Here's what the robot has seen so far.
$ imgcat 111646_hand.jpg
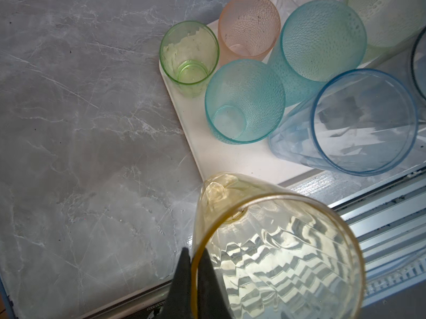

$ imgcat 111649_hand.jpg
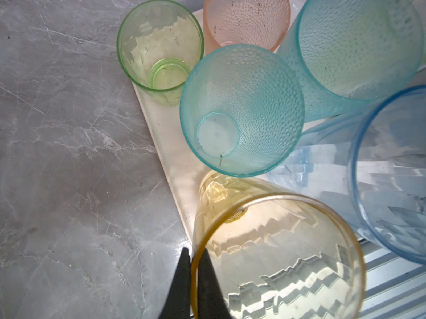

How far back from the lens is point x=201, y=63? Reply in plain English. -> Looks like 11.1 cm.
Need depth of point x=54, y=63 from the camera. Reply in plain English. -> Around 21.1 cm.
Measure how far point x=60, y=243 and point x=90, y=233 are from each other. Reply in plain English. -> 4.0 cm or so.
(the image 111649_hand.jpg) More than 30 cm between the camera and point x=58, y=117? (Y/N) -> N
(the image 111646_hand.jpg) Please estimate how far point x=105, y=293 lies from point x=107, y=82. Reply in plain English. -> I'd say 33.9 cm.
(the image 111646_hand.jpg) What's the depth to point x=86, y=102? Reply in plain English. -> Point x=86, y=102 sits about 28.8 cm away.
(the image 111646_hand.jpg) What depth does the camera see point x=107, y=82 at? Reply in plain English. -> 28.9 cm, roughly.
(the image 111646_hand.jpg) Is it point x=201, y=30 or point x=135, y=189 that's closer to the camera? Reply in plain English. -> Point x=201, y=30 is the nearer one.
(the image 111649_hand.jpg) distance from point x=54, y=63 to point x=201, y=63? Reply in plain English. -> Close to 23.1 cm.
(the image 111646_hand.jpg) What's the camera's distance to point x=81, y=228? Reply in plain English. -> The camera is 28.9 cm from point x=81, y=228.
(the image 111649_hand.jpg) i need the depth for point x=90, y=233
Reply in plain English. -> That's 21.5 cm.
